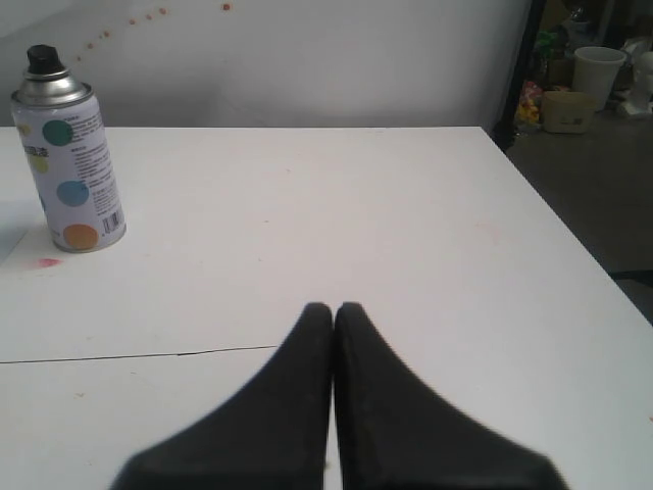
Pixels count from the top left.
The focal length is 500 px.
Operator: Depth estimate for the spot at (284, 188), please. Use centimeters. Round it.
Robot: It's 54 centimeters away.
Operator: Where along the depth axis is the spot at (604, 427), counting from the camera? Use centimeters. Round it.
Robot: Close to 31 centimeters.
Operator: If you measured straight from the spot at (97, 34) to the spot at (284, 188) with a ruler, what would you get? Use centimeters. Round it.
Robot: Looks like 36 centimeters.
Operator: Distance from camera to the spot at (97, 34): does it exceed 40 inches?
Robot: no
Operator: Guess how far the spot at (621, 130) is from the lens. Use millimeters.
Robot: It's roughly 2635 millimeters from the lens.
